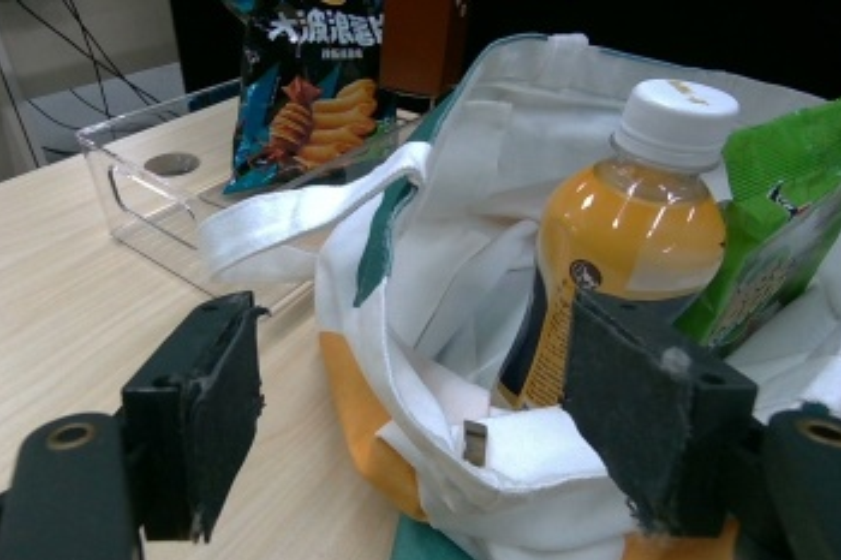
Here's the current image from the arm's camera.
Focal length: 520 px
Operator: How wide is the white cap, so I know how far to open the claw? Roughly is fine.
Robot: about 3 cm
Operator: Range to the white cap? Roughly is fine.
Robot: about 15 cm
